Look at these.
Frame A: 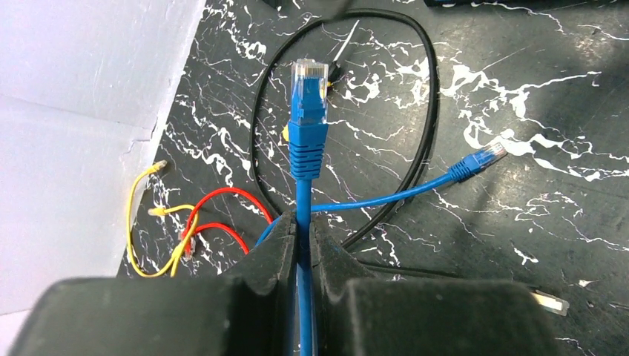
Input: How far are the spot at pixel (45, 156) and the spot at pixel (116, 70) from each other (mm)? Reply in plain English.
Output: I get 183mm.
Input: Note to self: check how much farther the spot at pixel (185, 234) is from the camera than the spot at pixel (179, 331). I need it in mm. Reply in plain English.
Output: 465mm, approximately.
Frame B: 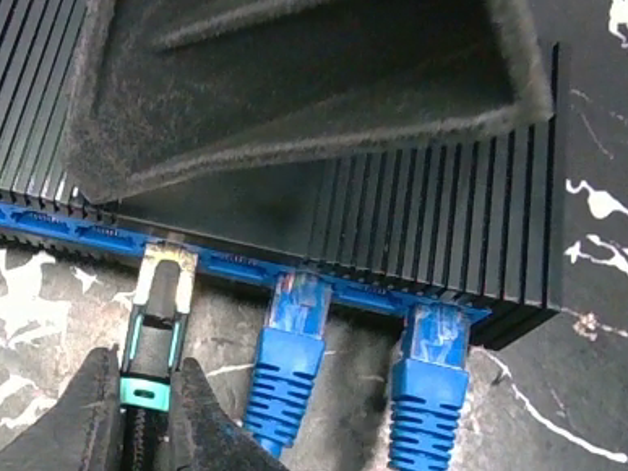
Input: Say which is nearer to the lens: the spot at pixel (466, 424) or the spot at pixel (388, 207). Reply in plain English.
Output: The spot at pixel (388, 207) is nearer the lens.
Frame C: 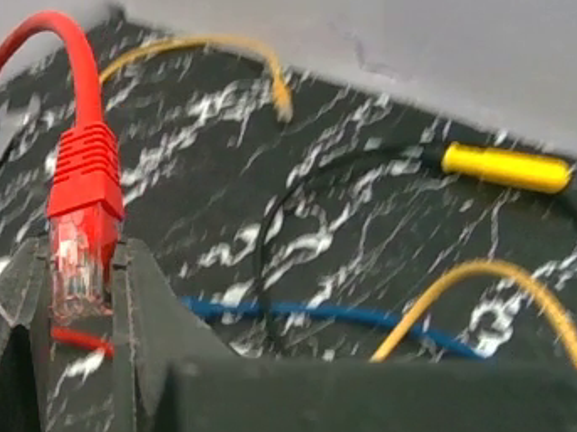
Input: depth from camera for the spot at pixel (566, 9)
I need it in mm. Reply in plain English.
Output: It's 555mm away.
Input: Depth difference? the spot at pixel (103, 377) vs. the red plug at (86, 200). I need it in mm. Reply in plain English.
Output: The gap is 333mm.
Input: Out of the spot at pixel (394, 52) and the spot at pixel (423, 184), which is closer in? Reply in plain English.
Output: I'd say the spot at pixel (423, 184).
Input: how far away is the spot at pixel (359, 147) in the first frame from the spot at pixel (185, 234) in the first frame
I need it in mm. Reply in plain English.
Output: 317mm
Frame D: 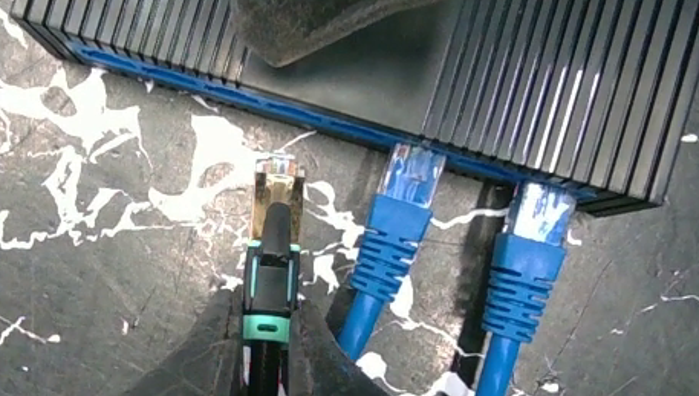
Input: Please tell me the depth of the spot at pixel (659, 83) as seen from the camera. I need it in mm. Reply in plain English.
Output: Roughly 143mm from the viewpoint.
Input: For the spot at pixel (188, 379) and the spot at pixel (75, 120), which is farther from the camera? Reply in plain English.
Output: I'd go with the spot at pixel (75, 120).
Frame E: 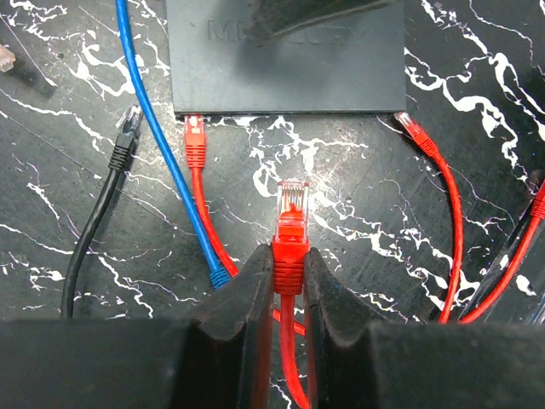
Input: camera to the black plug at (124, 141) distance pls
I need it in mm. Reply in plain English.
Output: The camera is 230mm from the black plug at (124, 141).
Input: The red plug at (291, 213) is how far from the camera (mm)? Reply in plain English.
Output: Estimated at 138mm.
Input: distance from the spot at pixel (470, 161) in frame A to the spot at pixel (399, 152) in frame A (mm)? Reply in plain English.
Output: I'd say 67mm.
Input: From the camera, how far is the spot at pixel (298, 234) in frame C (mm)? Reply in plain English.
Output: 554mm, roughly.
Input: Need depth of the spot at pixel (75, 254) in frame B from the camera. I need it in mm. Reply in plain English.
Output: 164mm.
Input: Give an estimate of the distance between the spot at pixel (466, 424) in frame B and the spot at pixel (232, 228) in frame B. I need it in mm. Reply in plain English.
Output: That's roughly 76mm.
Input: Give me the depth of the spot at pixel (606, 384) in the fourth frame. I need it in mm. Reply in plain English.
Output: Depth: 163mm.
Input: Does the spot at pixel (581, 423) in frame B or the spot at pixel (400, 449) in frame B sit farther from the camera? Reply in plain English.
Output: The spot at pixel (581, 423) in frame B sits farther back.
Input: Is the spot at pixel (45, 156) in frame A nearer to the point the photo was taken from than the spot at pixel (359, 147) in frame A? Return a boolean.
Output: false
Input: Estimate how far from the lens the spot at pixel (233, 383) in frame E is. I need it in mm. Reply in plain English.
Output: Its depth is about 56mm.
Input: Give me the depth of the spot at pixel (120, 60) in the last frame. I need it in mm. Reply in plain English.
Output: Close to 241mm.
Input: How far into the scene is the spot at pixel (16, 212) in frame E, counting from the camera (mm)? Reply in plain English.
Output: 236mm.
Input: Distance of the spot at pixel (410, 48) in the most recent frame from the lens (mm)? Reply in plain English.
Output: Its depth is about 280mm.
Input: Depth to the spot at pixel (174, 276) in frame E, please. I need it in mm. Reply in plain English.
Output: That's 257mm.
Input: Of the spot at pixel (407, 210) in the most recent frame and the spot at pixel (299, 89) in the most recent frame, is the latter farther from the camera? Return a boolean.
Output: false
